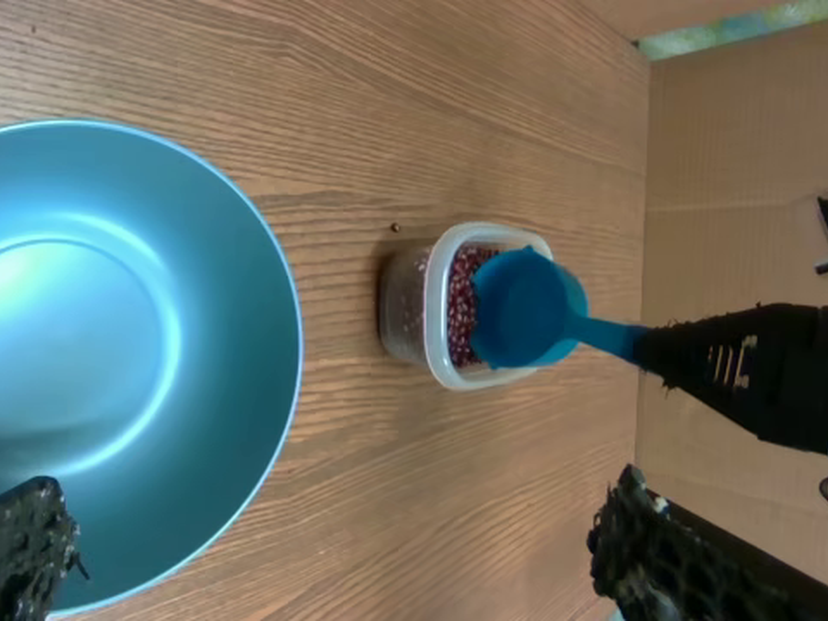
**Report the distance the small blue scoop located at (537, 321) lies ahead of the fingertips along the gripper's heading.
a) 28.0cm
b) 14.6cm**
a)

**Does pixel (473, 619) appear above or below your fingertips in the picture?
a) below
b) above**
a)

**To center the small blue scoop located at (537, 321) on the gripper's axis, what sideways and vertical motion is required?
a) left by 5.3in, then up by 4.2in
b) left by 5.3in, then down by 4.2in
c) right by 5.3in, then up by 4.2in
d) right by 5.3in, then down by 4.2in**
d)

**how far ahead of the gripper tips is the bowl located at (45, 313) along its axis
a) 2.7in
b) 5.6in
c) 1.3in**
b)

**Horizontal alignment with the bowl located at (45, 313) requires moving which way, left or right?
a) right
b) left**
b)

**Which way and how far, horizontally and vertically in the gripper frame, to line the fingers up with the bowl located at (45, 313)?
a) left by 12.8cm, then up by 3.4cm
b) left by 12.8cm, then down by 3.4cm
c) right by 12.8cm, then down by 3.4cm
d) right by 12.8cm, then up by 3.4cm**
b)

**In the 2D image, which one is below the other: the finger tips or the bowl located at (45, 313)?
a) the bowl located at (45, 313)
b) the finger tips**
b)

